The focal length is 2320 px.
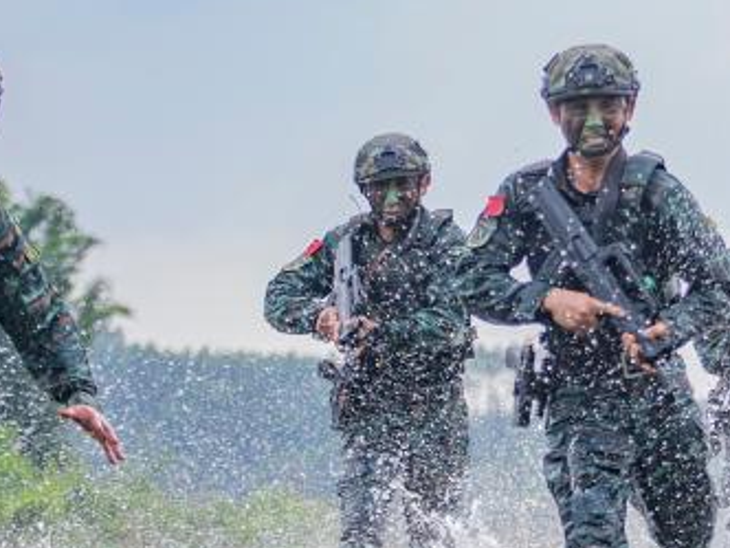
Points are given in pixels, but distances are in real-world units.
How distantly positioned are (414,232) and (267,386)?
5903 cm

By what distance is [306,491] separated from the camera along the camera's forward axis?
2681cm

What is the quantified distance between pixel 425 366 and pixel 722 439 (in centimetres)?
153

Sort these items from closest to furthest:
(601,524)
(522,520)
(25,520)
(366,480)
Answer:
(601,524)
(366,480)
(522,520)
(25,520)

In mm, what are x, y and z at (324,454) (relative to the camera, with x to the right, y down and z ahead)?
(-806, 3602, 46537)

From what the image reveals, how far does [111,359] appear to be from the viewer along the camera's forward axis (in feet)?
232

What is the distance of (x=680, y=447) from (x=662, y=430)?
0.33 feet

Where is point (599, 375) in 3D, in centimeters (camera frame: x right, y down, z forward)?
(85, 37, 839)

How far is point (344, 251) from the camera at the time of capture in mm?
10459

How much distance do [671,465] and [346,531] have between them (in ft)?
6.77

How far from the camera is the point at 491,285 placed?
28.6 feet

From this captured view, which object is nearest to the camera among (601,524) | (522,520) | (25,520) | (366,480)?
(601,524)

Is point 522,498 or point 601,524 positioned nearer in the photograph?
point 601,524

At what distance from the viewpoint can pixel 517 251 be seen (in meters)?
8.86

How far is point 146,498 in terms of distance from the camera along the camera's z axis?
2329 centimetres

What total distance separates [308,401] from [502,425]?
19.9m

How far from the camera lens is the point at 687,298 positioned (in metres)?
8.57

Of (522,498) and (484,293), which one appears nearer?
(484,293)

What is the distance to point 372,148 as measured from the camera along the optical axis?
10.4 m

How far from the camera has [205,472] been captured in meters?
28.6

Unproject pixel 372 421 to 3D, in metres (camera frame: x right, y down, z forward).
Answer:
(0.03, 0.65, 10.27)

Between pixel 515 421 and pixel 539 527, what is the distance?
443cm
